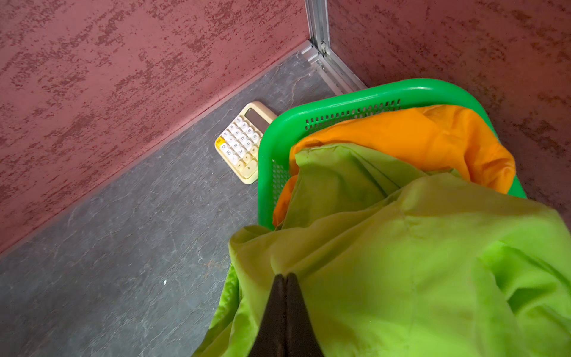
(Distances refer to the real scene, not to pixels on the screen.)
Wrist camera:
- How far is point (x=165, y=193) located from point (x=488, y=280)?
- Best guess: 493 mm.
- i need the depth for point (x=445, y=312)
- Roughly 110 mm from the viewpoint.
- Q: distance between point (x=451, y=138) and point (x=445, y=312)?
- I'd say 162 mm.
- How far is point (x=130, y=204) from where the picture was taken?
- Somewhere near 455 mm.
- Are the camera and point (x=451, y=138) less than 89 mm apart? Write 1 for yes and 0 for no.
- 0
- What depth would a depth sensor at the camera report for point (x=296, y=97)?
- The depth is 417 mm.
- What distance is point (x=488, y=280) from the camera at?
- Roughly 118 mm from the viewpoint.
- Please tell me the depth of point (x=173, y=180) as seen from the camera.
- 443 mm or so.
